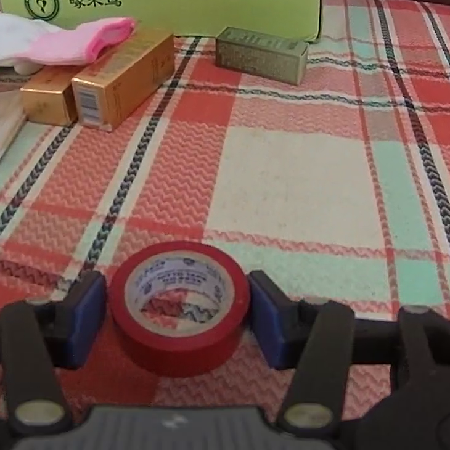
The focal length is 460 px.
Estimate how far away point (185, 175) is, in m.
0.22
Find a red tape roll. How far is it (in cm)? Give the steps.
Position in the image: (208, 331)
Endpoints: (110, 309), (248, 309)
Apparent span = 248 - 110 = 138 px
True span ≈ 4.0 cm
Distance from the camera = focal length · true span / apparent span = 460 · 4.0 / 138 = 13.3 cm
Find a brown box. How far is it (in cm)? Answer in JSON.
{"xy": [108, 89], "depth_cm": 24.4}
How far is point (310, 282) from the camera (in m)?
0.17
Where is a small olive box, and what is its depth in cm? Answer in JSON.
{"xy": [241, 50], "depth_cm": 29.8}
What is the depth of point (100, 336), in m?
0.14
